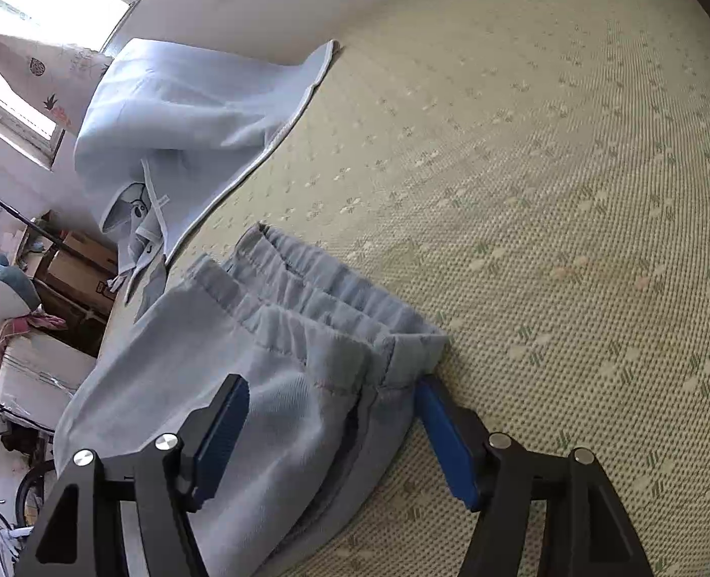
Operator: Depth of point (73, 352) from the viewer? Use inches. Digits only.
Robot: 29.7
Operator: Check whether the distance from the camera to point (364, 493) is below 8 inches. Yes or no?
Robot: yes
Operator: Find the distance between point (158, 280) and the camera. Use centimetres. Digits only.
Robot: 43.1
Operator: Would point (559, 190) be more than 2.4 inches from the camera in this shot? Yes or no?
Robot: yes
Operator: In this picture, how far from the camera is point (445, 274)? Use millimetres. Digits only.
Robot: 144
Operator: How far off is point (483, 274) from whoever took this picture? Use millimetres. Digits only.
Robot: 132
